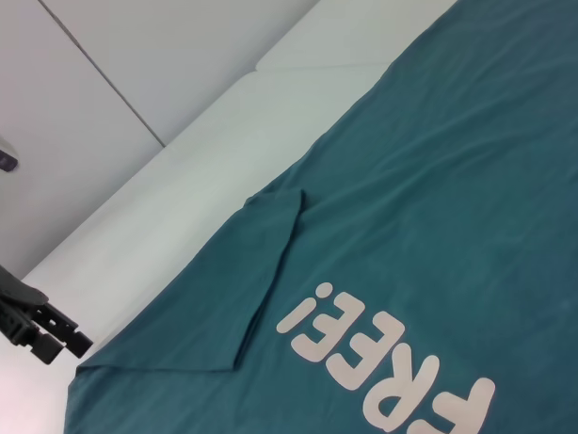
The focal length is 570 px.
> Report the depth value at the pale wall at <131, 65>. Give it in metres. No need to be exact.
0.86 m.
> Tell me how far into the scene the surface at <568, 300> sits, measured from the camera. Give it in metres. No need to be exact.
0.30 m.
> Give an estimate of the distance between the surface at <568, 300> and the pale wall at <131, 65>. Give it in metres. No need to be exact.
0.73 m.
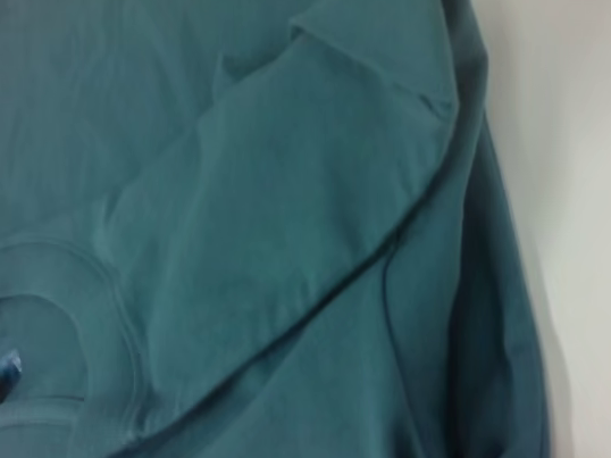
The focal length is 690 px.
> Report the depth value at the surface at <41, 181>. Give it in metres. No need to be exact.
0.34 m.
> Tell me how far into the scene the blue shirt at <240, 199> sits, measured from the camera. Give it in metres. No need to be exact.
0.23 m.
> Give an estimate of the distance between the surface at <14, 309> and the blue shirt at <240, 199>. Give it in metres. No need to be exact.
0.16 m.
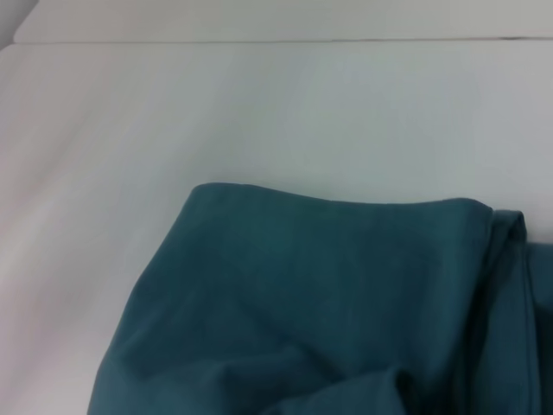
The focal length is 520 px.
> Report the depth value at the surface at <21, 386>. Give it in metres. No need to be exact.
0.40 m.
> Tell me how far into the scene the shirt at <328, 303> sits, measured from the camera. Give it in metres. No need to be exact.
0.29 m.
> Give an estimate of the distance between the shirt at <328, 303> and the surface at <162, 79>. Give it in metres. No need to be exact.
0.34 m.
